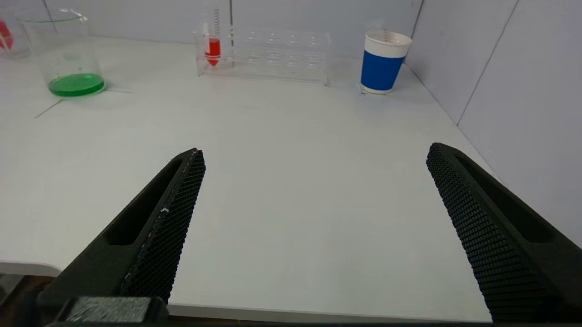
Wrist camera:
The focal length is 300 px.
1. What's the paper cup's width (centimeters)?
Around 6.3 cm, I'd say.
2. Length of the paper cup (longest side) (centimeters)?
Looks like 11.1 cm.
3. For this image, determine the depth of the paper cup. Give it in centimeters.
I'd say 46.6 cm.
